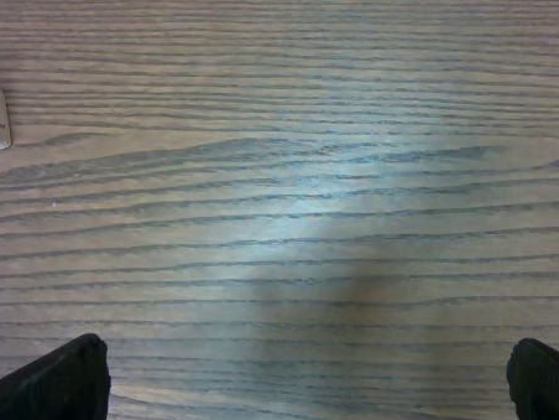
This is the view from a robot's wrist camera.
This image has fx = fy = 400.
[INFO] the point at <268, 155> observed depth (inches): 7.4
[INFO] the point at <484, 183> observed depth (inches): 6.7
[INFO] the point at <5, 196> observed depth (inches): 8.3
